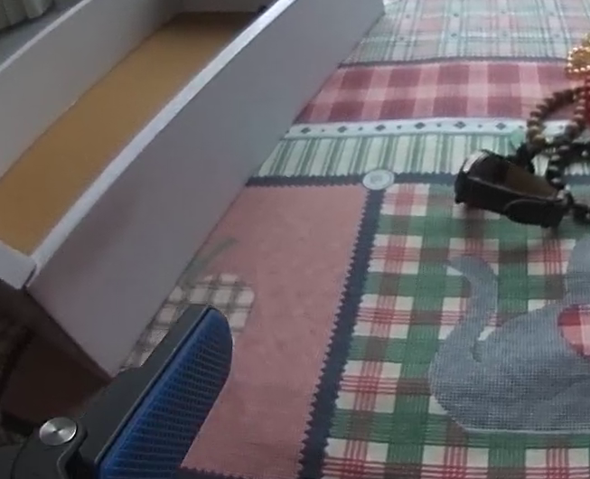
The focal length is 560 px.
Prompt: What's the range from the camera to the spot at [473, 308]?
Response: 30.6 cm.

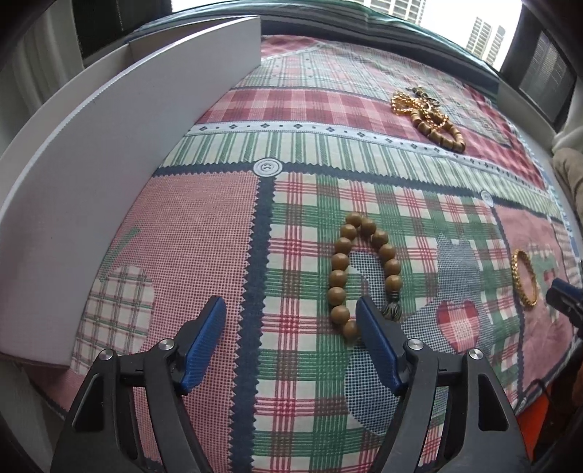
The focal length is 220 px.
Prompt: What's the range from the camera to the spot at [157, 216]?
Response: 14.8 cm.

